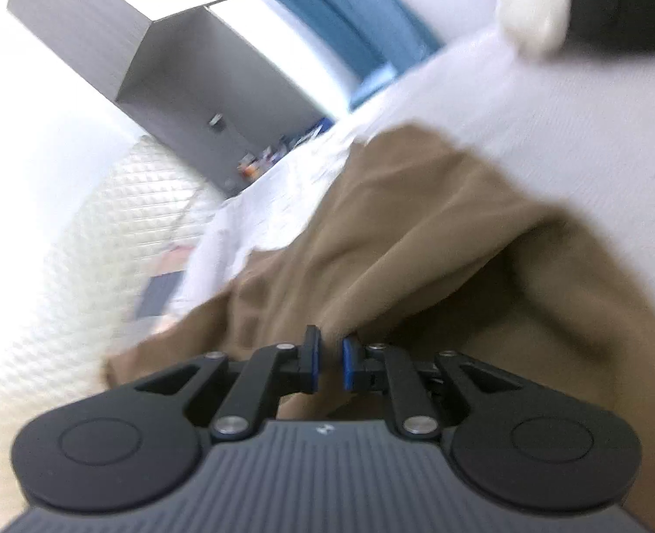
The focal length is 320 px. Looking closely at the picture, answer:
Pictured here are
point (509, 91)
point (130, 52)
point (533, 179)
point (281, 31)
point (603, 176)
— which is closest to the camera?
point (603, 176)

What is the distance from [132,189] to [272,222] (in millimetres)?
727

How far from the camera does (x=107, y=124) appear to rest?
113.4cm

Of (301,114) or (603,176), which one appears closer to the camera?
(603,176)

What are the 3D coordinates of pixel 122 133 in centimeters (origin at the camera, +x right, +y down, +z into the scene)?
(-94.2, -60.1, 118.5)

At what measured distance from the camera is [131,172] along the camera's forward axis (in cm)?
109.1

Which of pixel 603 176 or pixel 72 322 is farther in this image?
pixel 72 322

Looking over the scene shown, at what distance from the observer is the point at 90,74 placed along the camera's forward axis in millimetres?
987

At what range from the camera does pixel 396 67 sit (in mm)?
1285

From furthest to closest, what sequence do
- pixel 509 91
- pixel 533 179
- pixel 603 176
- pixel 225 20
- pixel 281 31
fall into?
pixel 281 31 > pixel 225 20 > pixel 509 91 > pixel 533 179 > pixel 603 176

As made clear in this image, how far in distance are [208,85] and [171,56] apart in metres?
0.259

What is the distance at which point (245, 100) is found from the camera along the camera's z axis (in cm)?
142.8

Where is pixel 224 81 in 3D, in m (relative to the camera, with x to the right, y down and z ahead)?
(-0.509, -0.902, 1.354)

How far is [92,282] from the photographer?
0.868 metres

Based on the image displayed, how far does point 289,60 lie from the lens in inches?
53.47

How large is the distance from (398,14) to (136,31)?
3.985ft

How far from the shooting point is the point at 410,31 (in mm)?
1281

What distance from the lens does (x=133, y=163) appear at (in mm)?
1105

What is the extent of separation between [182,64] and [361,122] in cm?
118.2

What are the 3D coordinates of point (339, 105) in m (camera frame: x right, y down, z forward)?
(0.064, -0.833, 1.545)

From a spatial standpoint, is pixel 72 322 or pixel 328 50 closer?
pixel 72 322

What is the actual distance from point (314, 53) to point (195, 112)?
30.22 inches
